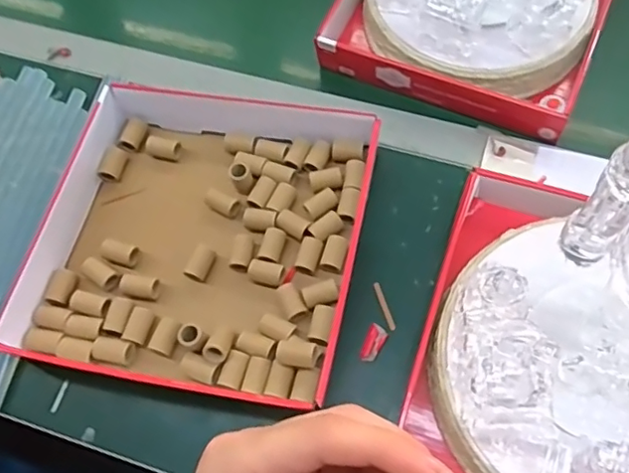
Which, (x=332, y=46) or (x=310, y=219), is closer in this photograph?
(x=310, y=219)

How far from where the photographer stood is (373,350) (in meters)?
0.417

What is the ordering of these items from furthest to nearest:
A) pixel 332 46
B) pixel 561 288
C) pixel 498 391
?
pixel 332 46 > pixel 561 288 > pixel 498 391

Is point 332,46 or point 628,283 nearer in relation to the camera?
point 628,283

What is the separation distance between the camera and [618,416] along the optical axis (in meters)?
0.334

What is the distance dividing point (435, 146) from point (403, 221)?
0.078 metres

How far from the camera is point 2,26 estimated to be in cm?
57.1

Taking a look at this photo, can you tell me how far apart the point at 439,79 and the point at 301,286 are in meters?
0.222

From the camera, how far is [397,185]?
475 millimetres

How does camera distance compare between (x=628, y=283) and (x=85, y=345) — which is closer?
(x=628, y=283)

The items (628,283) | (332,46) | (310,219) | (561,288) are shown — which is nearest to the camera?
(628,283)

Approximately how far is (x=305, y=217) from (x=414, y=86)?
0.163 metres

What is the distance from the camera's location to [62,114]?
53.0cm

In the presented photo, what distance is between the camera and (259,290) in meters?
0.435

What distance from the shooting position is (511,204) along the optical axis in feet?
1.467

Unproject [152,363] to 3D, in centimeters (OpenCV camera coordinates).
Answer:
(-11.7, 9.2, 42.3)

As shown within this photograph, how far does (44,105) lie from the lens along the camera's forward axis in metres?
0.538

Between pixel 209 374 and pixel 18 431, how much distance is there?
0.608 metres

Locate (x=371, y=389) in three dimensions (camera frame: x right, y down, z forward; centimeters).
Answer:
(4.0, 10.8, 40.0)

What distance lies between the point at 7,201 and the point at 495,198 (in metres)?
0.402

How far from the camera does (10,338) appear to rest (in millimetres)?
417

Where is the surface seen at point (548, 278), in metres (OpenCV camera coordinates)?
(0.157, 0.028, 0.373)

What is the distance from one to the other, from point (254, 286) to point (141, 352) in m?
0.094
